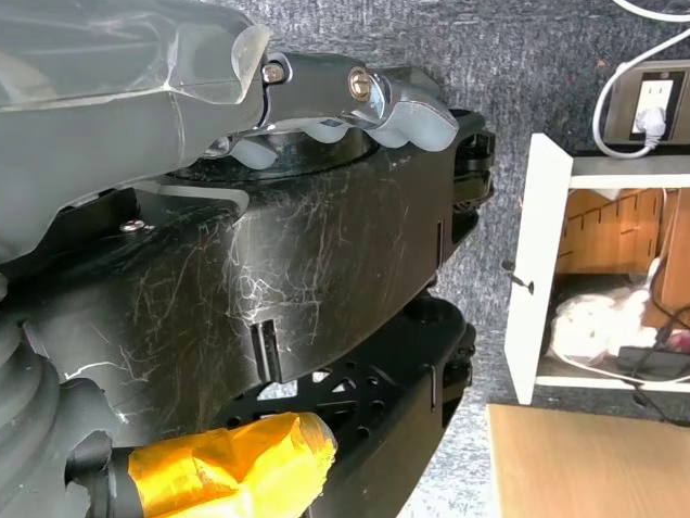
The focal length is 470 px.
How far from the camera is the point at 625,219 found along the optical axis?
0.71 m

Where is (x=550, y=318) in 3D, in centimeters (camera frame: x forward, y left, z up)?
(74.2, -31.8, -9.3)

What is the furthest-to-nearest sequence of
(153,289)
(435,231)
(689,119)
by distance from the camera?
1. (689,119)
2. (435,231)
3. (153,289)

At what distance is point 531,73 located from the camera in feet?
2.23

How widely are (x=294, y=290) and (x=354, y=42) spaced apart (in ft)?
1.94

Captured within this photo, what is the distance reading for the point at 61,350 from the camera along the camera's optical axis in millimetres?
129

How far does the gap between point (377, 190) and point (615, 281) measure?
26.02 inches

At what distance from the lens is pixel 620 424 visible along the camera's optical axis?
914mm

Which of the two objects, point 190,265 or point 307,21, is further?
point 307,21

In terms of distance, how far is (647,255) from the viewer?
72.7cm

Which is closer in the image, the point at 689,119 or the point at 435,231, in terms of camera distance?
the point at 435,231

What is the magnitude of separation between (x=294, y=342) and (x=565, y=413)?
90.4 centimetres

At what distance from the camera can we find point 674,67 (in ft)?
2.13

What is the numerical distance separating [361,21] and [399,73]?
9.1 cm

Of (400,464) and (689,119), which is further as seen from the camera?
(689,119)

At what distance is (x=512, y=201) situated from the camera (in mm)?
776

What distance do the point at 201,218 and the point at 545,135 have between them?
0.62 meters

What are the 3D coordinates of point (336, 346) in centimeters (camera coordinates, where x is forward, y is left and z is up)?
(23.1, 0.4, -4.3)

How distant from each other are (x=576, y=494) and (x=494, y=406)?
0.742 ft

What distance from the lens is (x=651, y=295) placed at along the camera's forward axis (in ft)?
2.46

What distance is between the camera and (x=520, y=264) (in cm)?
78.4

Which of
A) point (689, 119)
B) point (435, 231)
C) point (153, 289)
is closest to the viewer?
point (153, 289)

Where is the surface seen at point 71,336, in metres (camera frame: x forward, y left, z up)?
(0.131, 0.079, -0.022)
